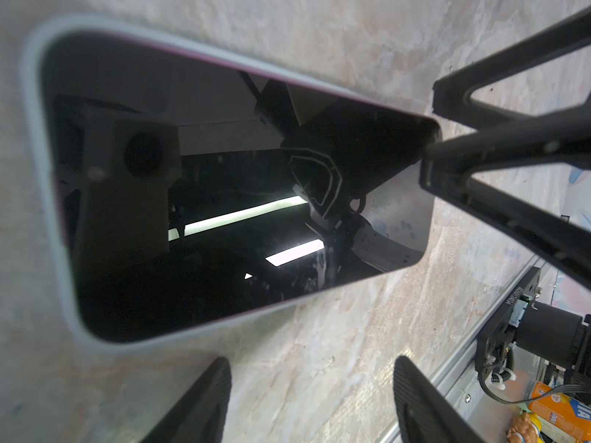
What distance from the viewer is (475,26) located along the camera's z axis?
0.154 metres

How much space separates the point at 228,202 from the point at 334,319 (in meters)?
0.081

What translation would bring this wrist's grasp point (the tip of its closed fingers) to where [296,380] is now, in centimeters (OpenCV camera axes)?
(-0.5, 2.0, 2.8)

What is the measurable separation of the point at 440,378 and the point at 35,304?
290mm

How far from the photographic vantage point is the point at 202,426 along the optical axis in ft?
0.233

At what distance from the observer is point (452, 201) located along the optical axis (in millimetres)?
85

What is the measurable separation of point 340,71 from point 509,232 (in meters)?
0.085

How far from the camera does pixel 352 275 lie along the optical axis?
12.4cm

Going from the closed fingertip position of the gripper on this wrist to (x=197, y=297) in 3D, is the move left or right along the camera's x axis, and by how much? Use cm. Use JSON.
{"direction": "left", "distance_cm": 3.8}

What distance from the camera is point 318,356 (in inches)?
4.97

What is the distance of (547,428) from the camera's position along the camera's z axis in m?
0.498

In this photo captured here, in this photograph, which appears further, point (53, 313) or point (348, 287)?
point (348, 287)

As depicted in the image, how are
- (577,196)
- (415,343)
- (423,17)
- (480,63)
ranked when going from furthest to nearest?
1. (577,196)
2. (415,343)
3. (423,17)
4. (480,63)

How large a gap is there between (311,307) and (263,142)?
0.073 metres

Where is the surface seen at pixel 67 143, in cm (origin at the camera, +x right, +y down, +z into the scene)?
(-5.4, -1.7, 6.3)

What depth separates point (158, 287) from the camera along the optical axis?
79mm

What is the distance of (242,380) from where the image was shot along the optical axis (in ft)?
0.339

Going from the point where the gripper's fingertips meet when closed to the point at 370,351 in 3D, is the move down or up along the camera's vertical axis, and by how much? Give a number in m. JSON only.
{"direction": "down", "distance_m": 0.024}

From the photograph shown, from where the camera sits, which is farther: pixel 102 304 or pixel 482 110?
pixel 482 110

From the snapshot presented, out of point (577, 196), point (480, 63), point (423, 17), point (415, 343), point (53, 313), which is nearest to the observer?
point (53, 313)

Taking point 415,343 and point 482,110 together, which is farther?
point 415,343

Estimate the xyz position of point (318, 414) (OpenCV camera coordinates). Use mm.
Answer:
(13, 100, 135)

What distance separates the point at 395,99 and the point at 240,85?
0.083 metres

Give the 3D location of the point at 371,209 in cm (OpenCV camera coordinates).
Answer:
(3.9, -0.5, 12.3)

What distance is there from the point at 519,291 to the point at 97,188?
17.39 inches

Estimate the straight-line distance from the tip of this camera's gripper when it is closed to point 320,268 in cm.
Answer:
3.8

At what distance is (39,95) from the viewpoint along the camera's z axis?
60 millimetres
